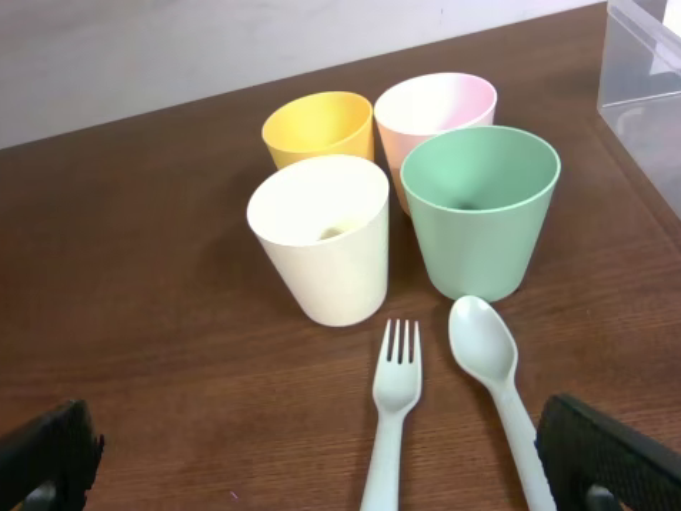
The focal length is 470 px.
Is the fork less than 9.8 centimetres from where the fingers end?
no
Is the yellow bowl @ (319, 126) less than 40 centimetres from where the fingers end?
yes
